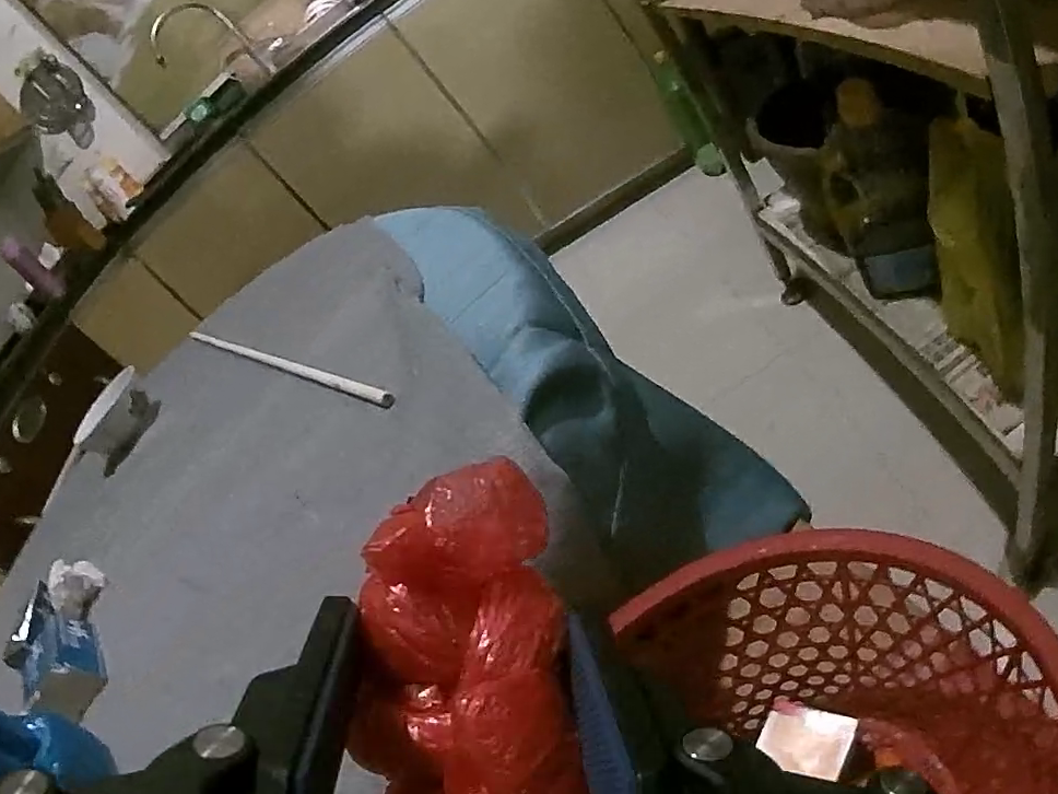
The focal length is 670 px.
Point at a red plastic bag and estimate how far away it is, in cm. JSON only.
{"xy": [518, 627], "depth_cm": 11.0}
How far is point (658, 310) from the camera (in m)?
1.298
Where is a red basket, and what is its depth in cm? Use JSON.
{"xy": [894, 632], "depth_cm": 23.6}
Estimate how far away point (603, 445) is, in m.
0.324
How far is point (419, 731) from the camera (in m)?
0.106
